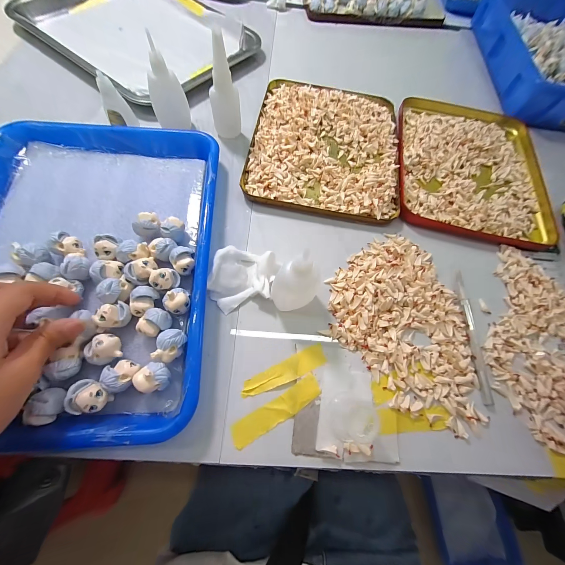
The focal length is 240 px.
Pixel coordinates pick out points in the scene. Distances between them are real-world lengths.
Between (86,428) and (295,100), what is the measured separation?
45.2 centimetres

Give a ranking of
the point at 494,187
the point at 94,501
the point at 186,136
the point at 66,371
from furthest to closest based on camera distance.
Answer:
the point at 94,501
the point at 494,187
the point at 186,136
the point at 66,371

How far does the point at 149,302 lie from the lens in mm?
219

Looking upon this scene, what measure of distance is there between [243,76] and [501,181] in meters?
0.425

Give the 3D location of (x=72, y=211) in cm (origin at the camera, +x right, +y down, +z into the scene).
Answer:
(-22.8, -7.7, 26.3)

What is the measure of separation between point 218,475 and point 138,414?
0.177 meters

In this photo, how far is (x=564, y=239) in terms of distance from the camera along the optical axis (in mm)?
317

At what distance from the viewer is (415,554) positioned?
0.329 metres

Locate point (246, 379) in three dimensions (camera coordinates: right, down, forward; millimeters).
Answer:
(-34, 89, 224)

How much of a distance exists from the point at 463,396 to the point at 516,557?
1.014 m

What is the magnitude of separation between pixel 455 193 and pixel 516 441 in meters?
0.284

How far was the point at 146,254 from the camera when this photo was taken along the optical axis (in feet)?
0.792

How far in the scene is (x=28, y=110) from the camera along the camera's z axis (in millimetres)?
334

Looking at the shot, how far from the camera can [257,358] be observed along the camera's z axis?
23.2 cm

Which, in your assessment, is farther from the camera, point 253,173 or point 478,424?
point 253,173

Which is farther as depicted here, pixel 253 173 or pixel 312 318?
pixel 253 173

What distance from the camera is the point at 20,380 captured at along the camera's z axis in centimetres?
14.8

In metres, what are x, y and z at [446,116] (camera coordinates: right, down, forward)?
(0.267, -0.270, 0.395)

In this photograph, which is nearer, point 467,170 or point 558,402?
point 558,402

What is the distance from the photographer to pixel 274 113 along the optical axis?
343 millimetres

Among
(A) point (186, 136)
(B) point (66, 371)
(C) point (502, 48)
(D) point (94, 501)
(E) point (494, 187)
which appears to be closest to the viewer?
(B) point (66, 371)

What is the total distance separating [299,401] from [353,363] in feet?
0.208

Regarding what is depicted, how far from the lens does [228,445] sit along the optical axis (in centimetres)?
20.3
